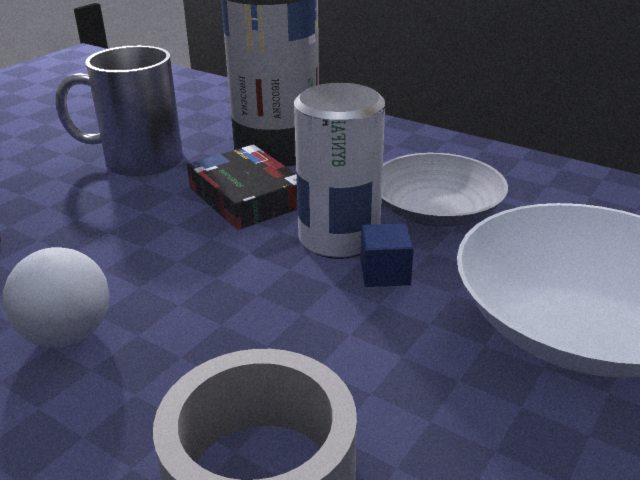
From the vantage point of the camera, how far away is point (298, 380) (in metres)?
0.37

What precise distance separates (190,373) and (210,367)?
0.036ft

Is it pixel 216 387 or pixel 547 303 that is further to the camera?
pixel 547 303

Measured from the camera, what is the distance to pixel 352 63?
1.06 meters

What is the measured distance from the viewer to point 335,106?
1.598ft

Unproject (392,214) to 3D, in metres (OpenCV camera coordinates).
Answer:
(0.063, -0.022, 0.601)

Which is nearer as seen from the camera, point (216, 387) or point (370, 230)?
point (216, 387)

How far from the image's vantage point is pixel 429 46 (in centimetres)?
97.2

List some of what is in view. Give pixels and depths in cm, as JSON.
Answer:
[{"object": "mug", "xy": [129, 109], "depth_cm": 63.2}, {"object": "bowl", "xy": [441, 188], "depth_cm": 63.0}]

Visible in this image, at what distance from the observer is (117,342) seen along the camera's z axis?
0.46 m

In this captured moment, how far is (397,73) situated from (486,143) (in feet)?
1.11

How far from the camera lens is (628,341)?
1.483 feet

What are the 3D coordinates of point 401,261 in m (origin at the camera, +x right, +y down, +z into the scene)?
(0.059, 0.015, 0.500)

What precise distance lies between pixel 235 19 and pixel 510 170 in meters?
0.29

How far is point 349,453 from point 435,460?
7.3 centimetres

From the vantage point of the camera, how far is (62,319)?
16.76 inches

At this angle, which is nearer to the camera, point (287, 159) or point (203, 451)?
point (203, 451)

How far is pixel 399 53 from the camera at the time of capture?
39.52 inches
